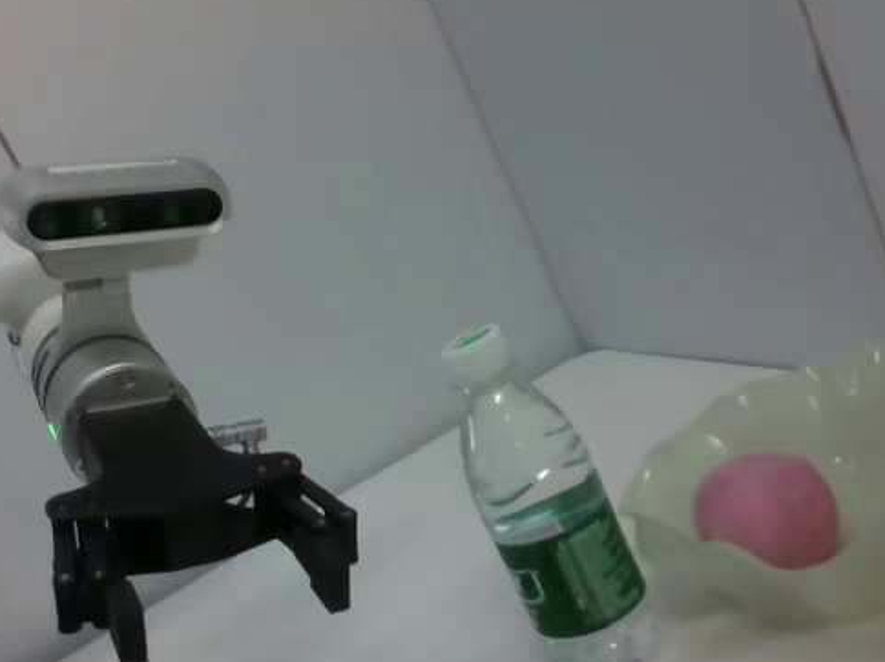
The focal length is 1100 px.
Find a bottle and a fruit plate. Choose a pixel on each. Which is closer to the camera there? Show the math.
Bottle: at (535, 486), depth: about 51.1 cm
Fruit plate: at (847, 413), depth: about 60.8 cm
Compare the depths: 51.1 < 60.8
Closer: bottle
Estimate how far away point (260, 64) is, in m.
0.909
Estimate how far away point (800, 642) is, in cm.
49.8
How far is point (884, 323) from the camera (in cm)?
67.0
